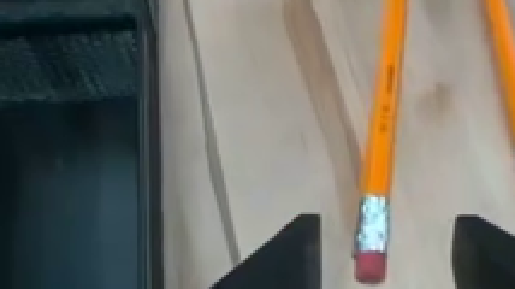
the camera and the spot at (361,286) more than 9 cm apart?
Yes.

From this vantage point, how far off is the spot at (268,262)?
Approximately 8.4 cm.

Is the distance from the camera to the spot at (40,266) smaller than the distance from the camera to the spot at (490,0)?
Yes.

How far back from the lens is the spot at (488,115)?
Approximately 19.0 cm.

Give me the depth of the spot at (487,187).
Approximately 17.8 cm.

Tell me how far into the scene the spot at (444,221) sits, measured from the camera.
Approximately 17.3 cm.

